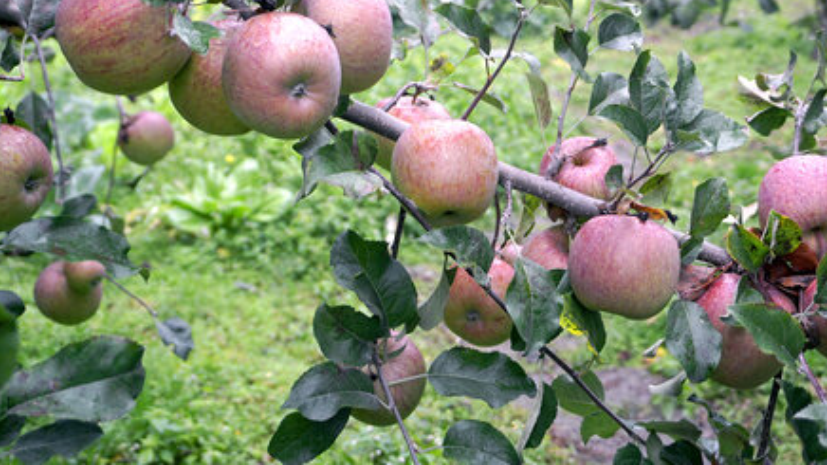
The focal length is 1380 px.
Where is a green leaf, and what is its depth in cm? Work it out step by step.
Location: (80, 382)
Opposite edges: (4, 399), (141, 367)
Apparent size = √((141 − 4)² + (399 − 367)²) = 141 px
True size ≈ 7.6 cm
Distance = focal length × true size ÷ apparent size = 1380 × 7.6 ÷ 141 = 74.4 cm
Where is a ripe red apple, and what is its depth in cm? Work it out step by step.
Location: (116, 38)
Opposite edges: (61, 0), (173, 74)
Apparent size = √((173 − 61)² + (74 − 0)²) = 134 px
True size ≈ 7.9 cm
Distance = focal length × true size ÷ apparent size = 1380 × 7.9 ÷ 134 = 81.4 cm
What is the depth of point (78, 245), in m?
0.829
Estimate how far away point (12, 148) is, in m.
0.941
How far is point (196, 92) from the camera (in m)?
0.846
